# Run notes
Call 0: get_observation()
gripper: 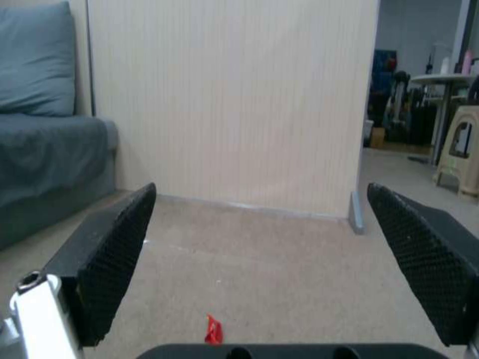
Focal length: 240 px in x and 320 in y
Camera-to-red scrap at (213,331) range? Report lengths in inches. 20.8
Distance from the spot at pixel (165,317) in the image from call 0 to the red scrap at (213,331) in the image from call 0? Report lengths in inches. 4.7
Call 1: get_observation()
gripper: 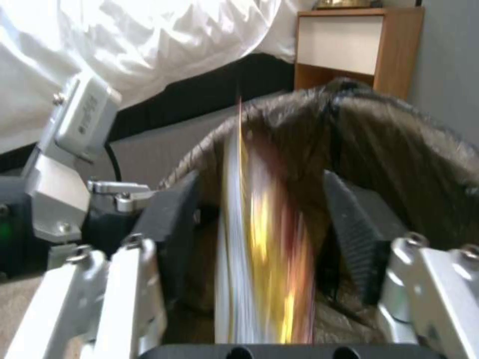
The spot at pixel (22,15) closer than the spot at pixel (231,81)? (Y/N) Y
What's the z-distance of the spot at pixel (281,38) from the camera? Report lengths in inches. 38.4
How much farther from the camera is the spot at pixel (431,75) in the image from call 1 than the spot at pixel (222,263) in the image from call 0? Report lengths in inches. 7.4
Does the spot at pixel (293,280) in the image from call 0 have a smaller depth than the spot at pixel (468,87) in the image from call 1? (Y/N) Y
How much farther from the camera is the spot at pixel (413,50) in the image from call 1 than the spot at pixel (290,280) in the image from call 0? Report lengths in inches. 9.2
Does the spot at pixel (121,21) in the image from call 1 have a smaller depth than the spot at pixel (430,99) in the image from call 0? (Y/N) Y
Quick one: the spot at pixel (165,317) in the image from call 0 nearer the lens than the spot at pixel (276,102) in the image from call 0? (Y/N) Y
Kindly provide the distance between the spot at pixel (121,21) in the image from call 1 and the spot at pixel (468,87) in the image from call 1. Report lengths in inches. 47.2
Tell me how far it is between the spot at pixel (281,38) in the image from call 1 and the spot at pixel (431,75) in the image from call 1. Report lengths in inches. 24.6
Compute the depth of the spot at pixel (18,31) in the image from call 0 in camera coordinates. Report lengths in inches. 42.0
